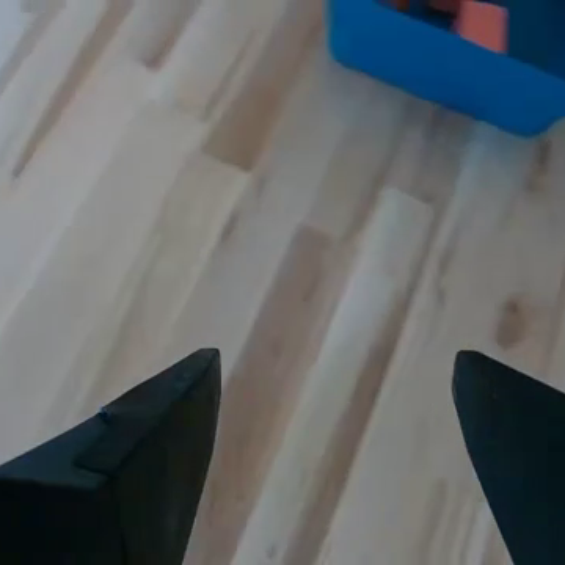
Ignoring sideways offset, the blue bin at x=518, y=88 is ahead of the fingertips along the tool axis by ten inches.
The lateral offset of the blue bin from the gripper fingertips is five inches right.
